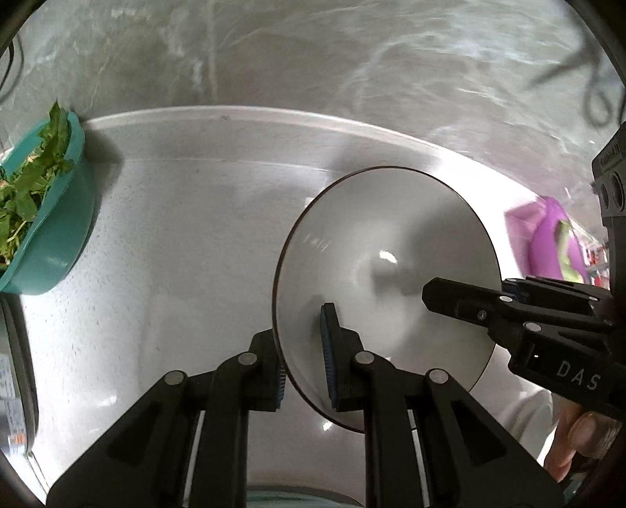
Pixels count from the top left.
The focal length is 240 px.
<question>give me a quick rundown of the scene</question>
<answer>Black gripper jaws reach in from the bottom and the right around a round, pale dish with a dark rim, over a big metallic basin. A tub of leafy greens sits at the left, and something purple is at the right. Grey marbled stone runs along the top, and part of a hand shows at the lower right.</answer>
<question>how far away is pixel (307,455) from the camera in this shot
Say it as you would aloud.</question>
<answer>Eighteen centimetres.</answer>
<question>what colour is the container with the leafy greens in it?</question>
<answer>It's teal.</answer>
<question>Check whether the distance from the camera to the spot located at (177,253) exceeds 15 centimetres.</question>
<answer>Yes.</answer>
<question>How much distance separates the camera from pixel (432,246)? Say it as you would aloud.</question>
<answer>Fifteen centimetres.</answer>
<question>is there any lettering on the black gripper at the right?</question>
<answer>Yes, it has DAS printed on it in white.</answer>
